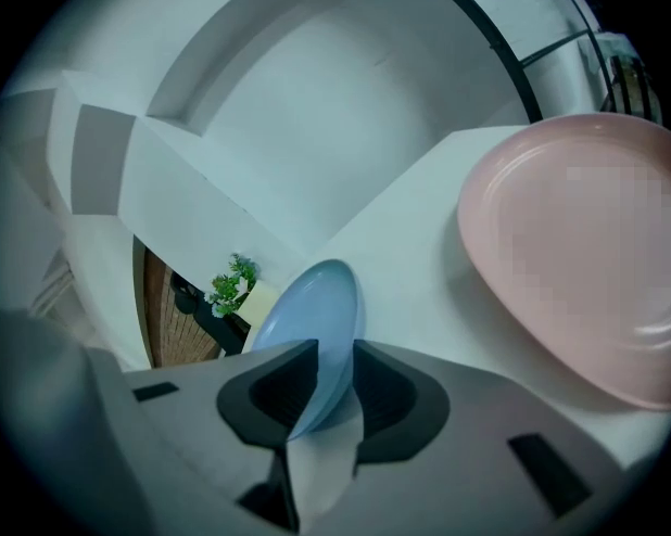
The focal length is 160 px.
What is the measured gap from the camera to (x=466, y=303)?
104 mm

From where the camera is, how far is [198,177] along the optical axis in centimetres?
32.5

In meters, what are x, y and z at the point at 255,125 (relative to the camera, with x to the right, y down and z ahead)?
(-0.265, -0.467, 0.406)

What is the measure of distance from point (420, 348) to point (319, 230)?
21.75 inches

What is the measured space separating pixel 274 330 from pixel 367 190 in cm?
51.9

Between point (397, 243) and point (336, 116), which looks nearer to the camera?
point (397, 243)

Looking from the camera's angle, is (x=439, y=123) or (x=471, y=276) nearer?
(x=471, y=276)

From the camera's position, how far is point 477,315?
93 millimetres

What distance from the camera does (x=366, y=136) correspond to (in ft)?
1.450

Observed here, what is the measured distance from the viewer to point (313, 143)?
45.4 centimetres

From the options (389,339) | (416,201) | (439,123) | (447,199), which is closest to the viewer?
(389,339)

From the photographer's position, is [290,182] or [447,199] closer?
[447,199]

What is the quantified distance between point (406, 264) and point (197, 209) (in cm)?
53.5

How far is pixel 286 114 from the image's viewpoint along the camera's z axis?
396 millimetres

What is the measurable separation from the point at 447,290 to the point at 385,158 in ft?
1.759

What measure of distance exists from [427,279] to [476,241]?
6.1 centimetres

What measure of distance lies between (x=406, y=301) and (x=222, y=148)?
0.707 metres

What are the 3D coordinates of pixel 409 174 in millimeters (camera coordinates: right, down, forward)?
(167, -211, 320)

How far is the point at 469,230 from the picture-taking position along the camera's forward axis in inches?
3.88

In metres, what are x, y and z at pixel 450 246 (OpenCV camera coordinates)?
(0.114, -0.021, 0.144)

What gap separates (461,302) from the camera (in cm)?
10.7

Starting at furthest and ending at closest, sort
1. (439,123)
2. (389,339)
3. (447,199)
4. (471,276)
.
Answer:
(439,123) > (447,199) > (389,339) > (471,276)

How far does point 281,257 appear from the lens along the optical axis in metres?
0.460
